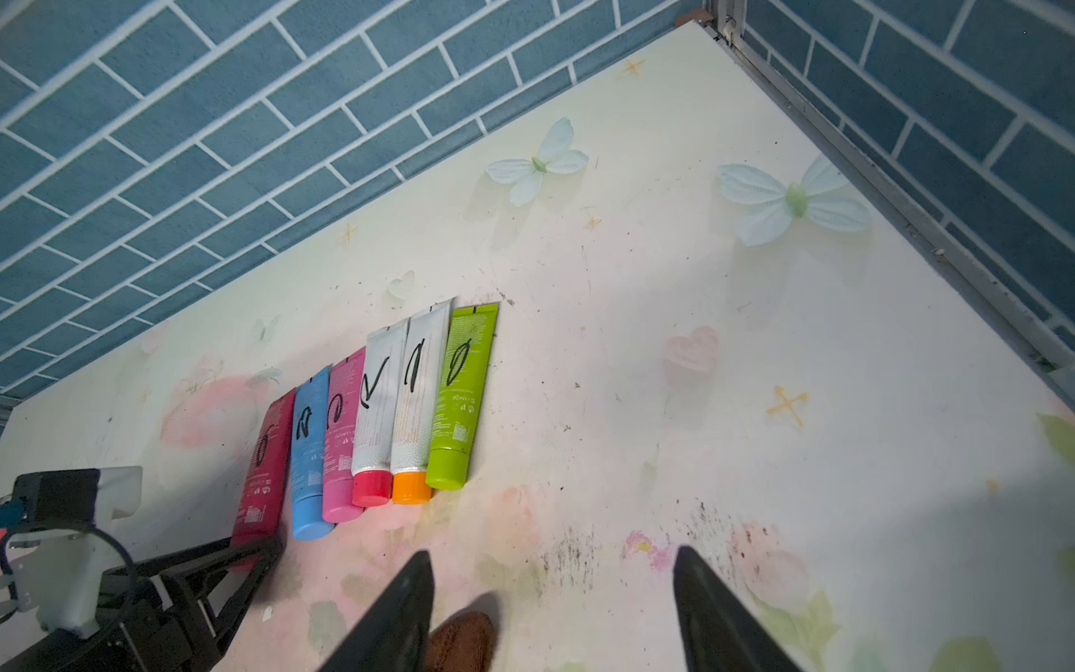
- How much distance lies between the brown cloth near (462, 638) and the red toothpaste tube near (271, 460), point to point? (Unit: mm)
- Roughly 238 mm.
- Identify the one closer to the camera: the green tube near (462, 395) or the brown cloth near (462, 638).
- The brown cloth is closer to the camera.
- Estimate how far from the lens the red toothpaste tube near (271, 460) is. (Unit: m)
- Looks like 0.351 m.
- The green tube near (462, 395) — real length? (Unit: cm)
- Roughly 15.3 cm at its longest.
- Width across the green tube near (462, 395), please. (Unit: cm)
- 3.6 cm or so.
